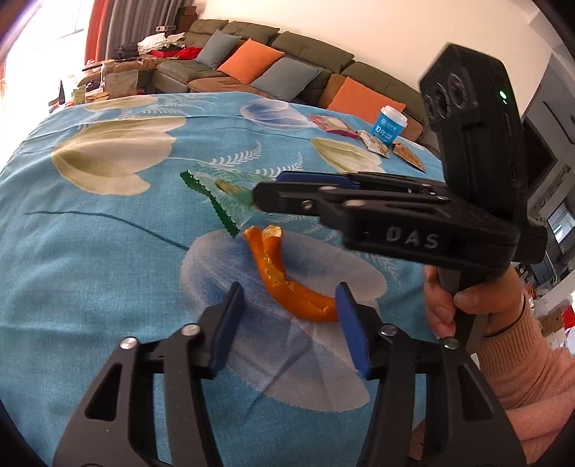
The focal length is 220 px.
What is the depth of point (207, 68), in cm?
138.3
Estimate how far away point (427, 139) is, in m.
1.195
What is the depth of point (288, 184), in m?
0.118
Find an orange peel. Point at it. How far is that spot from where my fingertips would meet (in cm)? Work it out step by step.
Where the fingertips would meet: at (289, 288), depth ≈ 13.1 cm
Orange peel: at (280, 275), depth ≈ 12.7 cm
Forward = object depth - fingertip depth = 12.7 - 13.1 = -0.4 cm
Right of the fingertips ≈ -0.5 cm
Down from the fingertips ≈ -0.9 cm
Total distance = √(forward² + right² + down²) = √((-0.4)² + (-0.5)² + (-0.9)²) = 1.1 cm
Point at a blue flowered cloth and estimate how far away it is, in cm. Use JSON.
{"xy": [108, 251], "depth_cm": 10.1}
